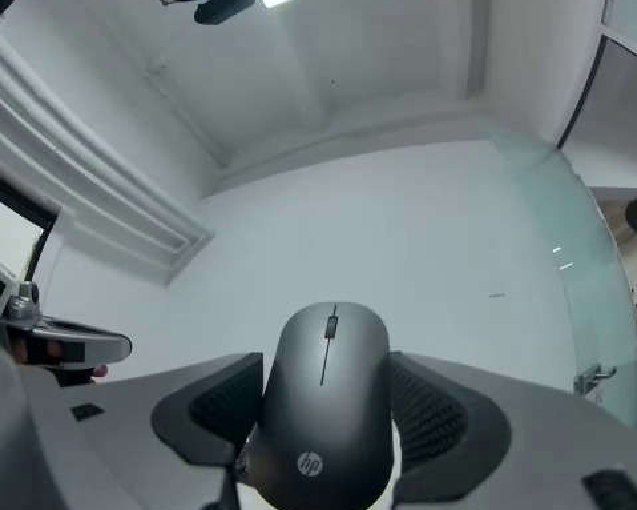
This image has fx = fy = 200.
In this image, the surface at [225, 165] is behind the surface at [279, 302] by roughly one hundred fourteen centimetres.
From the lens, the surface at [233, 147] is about two hundred twenty-five centimetres away.
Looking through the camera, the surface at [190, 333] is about one hundred twenty-five centimetres away.
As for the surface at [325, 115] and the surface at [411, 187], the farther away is the surface at [325, 115].
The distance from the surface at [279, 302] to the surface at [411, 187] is one hundred five centimetres.
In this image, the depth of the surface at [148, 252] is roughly one hundred forty-three centimetres.
